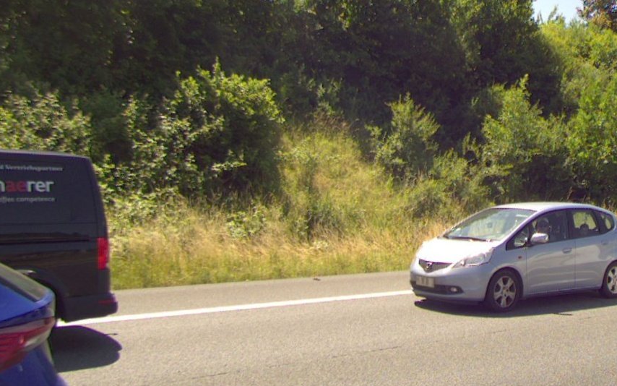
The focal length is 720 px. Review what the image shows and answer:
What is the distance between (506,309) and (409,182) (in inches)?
534

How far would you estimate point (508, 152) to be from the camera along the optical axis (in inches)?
905

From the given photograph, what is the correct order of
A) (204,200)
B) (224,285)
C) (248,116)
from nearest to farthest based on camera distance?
(224,285)
(204,200)
(248,116)

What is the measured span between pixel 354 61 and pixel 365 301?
729 inches

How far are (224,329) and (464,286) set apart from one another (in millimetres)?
3185

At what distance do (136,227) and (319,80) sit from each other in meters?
13.1

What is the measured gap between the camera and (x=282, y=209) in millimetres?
19425

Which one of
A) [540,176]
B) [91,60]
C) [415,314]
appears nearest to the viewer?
[415,314]

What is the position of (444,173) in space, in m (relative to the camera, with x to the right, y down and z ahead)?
(4.26, -0.57, 22.11)

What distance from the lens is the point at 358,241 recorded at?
16.3 meters

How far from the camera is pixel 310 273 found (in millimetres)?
14781

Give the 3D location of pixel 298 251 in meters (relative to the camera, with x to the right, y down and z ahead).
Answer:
(-0.19, 1.24, 15.91)

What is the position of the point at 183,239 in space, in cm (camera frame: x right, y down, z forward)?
(-275, 103, 1695)

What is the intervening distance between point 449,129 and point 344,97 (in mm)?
4602

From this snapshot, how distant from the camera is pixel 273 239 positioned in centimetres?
1496

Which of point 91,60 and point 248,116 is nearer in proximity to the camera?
point 248,116

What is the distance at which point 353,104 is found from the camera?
91.9 feet

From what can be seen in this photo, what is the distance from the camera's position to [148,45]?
76.5ft

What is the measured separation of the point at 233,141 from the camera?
2142 centimetres

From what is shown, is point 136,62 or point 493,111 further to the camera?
point 493,111

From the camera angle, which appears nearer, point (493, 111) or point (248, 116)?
point (248, 116)

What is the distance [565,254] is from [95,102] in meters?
13.7

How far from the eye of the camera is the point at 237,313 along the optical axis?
973 centimetres
